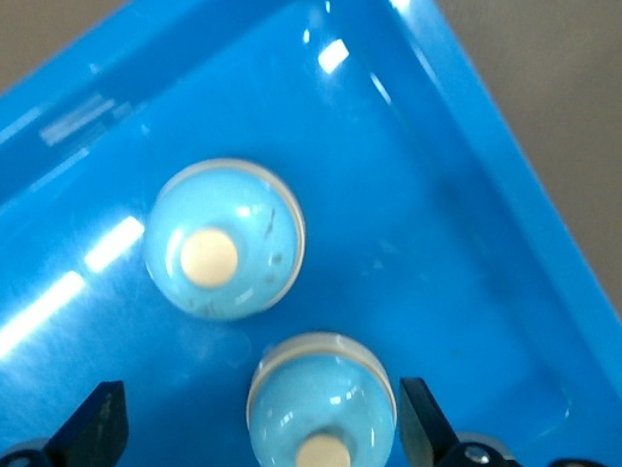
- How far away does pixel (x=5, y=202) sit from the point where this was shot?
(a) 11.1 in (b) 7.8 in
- b
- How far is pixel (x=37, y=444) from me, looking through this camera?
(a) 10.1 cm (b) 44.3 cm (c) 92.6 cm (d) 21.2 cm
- d
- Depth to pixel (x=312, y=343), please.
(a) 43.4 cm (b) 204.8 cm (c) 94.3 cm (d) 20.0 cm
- d
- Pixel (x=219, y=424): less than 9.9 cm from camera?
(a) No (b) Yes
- a
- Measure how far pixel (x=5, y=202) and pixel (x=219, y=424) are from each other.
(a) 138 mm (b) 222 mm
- a
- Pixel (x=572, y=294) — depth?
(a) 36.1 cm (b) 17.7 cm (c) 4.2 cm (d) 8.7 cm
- b
